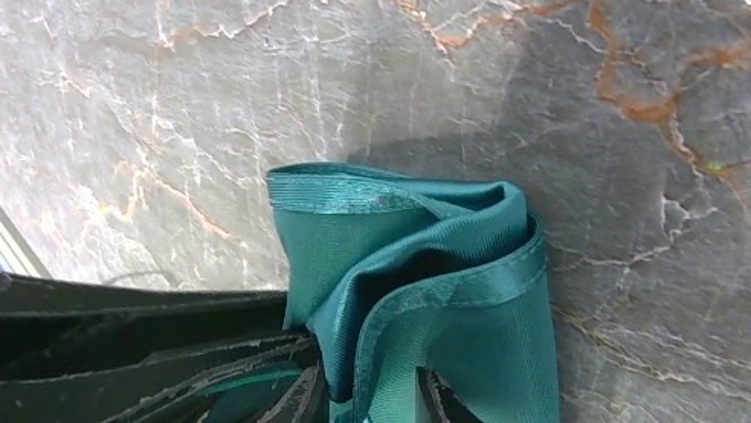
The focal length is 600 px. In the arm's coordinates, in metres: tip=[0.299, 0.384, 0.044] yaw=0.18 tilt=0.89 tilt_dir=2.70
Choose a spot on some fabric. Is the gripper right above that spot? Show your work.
Fabric: pixel (419, 274)
Spot straight below the gripper: (372, 382)
Error right in the image ≈ 0.013 m
Error up in the image ≈ 0.031 m
Image right, in the arm's axes = (cos(yaw), sin(yaw)) = (cos(0.18), sin(0.18)) = (0.984, 0.179)
Image up, in the arm's axes = (-sin(yaw), cos(yaw)) = (-0.179, 0.984)
Move = error right × image right + error up × image up = 0.013 × (0.984, 0.179) + 0.031 × (-0.179, 0.984) = (0.007, 0.033) m
Target = tip + move = (0.299, 0.384) + (0.007, 0.033) = (0.306, 0.417) m
Distance to move = √(0.007² + 0.033²) = 0.034 m
Lined up (within 0.02 m)? 0.034 ≥ 0.02, so no
